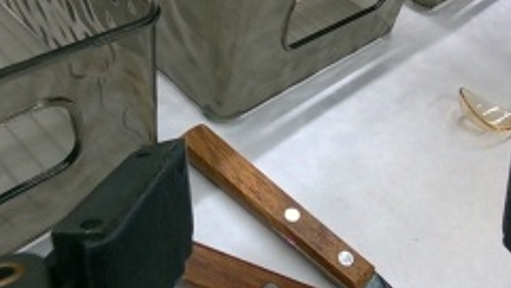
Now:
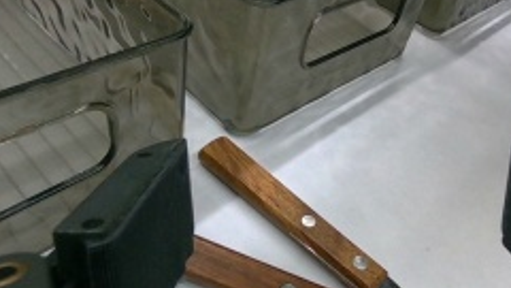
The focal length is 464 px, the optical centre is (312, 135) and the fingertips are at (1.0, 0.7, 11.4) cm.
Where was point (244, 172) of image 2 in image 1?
[224, 163]
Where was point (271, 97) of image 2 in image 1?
[252, 80]
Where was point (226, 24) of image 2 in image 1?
[201, 4]
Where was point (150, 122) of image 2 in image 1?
[122, 113]
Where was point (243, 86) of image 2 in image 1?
[222, 69]
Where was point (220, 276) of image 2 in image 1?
[197, 276]
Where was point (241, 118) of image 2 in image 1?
[221, 103]
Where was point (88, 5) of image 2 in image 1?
out of view
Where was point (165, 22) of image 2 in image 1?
[131, 5]
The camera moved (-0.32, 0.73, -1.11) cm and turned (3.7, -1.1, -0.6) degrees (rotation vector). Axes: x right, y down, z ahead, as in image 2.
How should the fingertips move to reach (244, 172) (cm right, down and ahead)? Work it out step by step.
Match in image 1: (224, 163)
Lens distortion: small
Corrected for the turn = (224, 163) rotated by (-3.7, 1.1, 0.6) degrees = (232, 192)
Disparity in y = 192 − 172 = 20 px
Pixels from centre = 192 − 135 = 57 px
Depth = (focal length × move down − pixels from centre × move ahead) / disparity = (464 × 0.73 − 57 × (-1.11)) / 20 = (338.72 − (-63.27)) / 20 = 401.99 / 20 = 20.1 cm
Right of the camera = (x − centre x) × depth / focal length = (244 − 312) × 20.1 / 464 = -2.9 cm
Down from the camera = (y − centre y) × depth / focal length = (172 − 135) × 20.1 / 464 = 1.6 cm
From the fingertips = (right, down, depth) − fingertips = (-2.9, 1.6, 20.1) − (1.0, 0.7, 11.4) = (-3.9, 0.9, 8.7) cm
Would closing now pinch that exact spot? no
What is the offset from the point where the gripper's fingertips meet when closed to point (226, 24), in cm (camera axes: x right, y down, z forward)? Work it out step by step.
Match in image 1: (201, 4)
Lens distortion: small
Corrected for the turn = (201, 4) rotated by (-3.7, 1.1, 0.6) degrees = (213, 35)
Disparity in x = 213 − 226 = -13 px
Pixels from centre = 213 − 312 = -99 px
Depth = (focal length × move right − pixels from centre × move ahead) / disparity = (464 × (-0.32) − (-99) × (-1.11)) / (-13) = (-148.48 − 109.89) / (-13) = -258.37 / (-13) = 19.9 cm
Right of the camera = (x − centre x) × depth / focal length = (226 − 312) × 19.9 / 464 = -3.7 cm
Down from the camera = (y − centre y) × depth / focal length = (24 − 135) × 19.9 / 464 = -4.8 cm
From the fingertips = (right, down, depth) − fingertips = (-3.7, -4.8, 19.9) − (1.0, 0.7, 11.4) = (-4.7, -5.5, 8.5) cm
Would closing now pinch that exact spot? no
